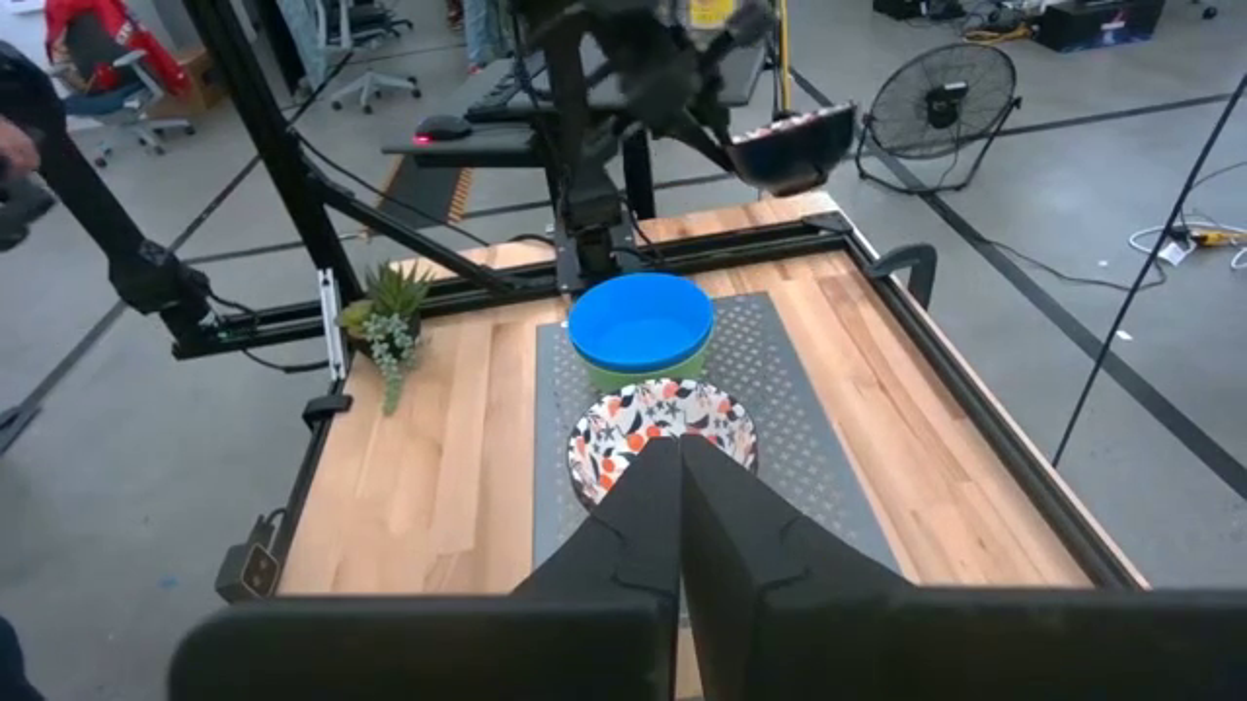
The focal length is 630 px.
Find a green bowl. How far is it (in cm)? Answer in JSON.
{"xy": [682, 368], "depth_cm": 48.7}
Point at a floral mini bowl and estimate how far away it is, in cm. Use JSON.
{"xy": [659, 407], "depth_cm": 43.4}
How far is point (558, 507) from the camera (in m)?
0.456
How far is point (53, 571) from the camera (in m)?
1.774
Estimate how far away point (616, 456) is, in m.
0.424
